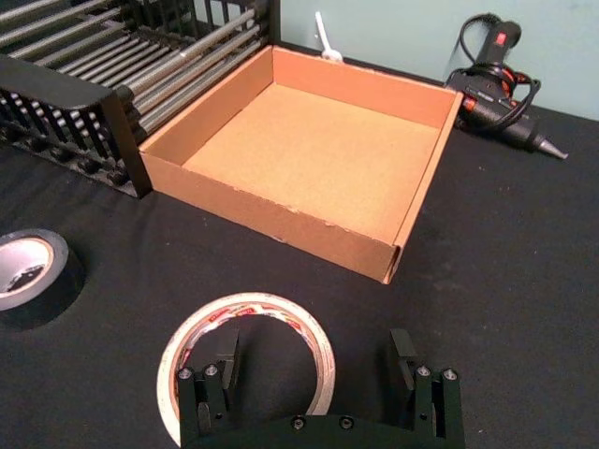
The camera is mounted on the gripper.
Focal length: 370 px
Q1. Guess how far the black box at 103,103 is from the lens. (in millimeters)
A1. about 225 millimeters

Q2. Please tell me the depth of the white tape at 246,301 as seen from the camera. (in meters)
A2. about 0.225 meters

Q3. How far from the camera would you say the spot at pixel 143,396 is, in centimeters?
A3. about 19.4 centimeters

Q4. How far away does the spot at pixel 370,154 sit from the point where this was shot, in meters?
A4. about 0.329 meters

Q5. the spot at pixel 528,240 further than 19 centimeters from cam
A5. yes

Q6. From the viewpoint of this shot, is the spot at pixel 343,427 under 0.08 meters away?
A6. no

